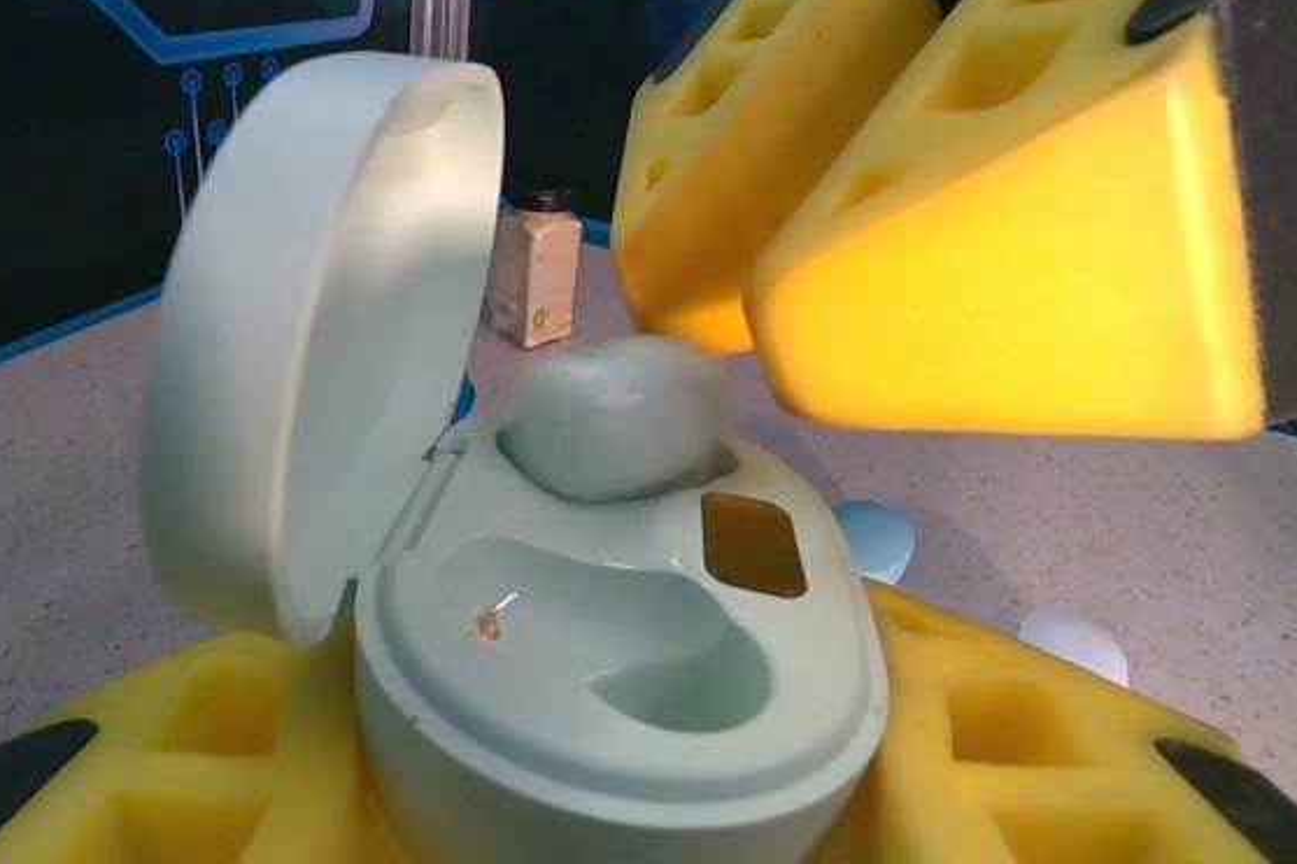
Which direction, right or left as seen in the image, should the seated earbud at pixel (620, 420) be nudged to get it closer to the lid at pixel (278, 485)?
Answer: left
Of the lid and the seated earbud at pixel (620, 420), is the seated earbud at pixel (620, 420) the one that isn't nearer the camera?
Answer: yes
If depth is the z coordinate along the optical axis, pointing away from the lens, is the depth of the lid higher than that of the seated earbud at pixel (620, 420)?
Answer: no
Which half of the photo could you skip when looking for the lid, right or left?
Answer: right
